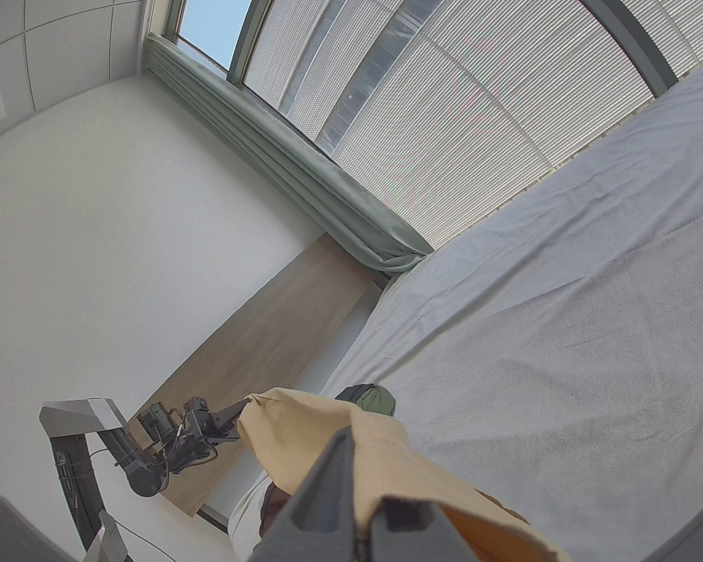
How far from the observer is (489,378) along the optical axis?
39.9 cm

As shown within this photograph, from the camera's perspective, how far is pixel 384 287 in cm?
155.5

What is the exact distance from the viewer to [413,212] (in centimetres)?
135.9

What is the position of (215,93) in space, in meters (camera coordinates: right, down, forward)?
(-0.808, -1.111, 1.270)

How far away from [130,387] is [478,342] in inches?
45.78

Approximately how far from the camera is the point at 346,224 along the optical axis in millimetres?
1391

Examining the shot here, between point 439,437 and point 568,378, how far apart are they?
227 mm

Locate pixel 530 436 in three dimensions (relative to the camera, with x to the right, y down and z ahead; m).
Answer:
(0.226, 0.196, 0.258)

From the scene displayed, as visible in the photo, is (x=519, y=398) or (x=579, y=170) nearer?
(x=519, y=398)

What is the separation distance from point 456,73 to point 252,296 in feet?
4.333

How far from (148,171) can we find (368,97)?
4.035 ft

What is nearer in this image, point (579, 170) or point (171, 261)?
point (579, 170)

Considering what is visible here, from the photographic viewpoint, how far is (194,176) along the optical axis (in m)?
1.311

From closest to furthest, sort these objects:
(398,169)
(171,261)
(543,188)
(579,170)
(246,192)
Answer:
(579,170), (543,188), (171,261), (398,169), (246,192)

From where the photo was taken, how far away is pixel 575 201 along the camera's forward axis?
0.538 meters

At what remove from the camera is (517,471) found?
0.237 meters

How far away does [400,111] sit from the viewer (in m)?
1.083

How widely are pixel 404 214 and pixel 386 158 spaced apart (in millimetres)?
309

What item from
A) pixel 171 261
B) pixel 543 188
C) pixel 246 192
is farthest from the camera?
pixel 246 192

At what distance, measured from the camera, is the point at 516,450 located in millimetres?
261

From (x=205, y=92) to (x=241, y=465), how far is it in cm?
196.5

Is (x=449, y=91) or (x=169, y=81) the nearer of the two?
(x=449, y=91)

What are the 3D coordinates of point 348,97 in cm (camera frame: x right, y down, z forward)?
(-2.1, -90.5, 115.1)
